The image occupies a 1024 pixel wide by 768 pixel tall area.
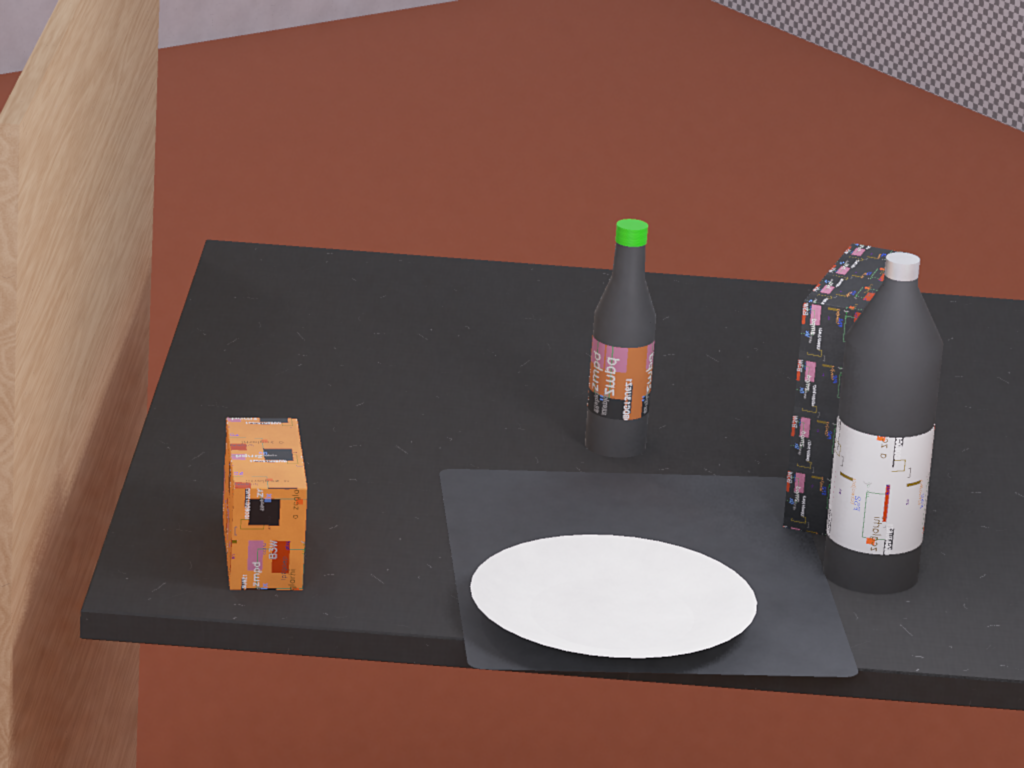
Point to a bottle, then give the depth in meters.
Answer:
[884,438], 3.762 meters

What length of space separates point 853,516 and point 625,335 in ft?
1.145

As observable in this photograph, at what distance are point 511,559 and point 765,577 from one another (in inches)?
9.37

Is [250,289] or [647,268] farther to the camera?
[647,268]

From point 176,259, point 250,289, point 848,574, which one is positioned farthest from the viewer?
point 176,259

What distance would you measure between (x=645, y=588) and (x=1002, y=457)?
1.693ft

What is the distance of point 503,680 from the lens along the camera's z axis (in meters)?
5.144

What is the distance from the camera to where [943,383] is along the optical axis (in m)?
4.311

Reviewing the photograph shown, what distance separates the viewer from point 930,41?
7409 millimetres

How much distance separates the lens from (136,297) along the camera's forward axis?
447.7cm

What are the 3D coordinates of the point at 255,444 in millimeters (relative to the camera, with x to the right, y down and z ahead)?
(-233, 55, 3799)

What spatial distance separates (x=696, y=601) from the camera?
3.765 metres

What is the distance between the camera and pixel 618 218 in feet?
22.055

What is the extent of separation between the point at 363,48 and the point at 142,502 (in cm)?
363.0

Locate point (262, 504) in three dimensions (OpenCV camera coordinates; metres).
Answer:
(-0.222, 0.107, 3.715)

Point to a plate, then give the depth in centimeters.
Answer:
[613, 596], 377.0 centimeters

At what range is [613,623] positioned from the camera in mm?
3718

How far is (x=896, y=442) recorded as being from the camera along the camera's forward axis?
3763 millimetres

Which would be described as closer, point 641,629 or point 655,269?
point 641,629
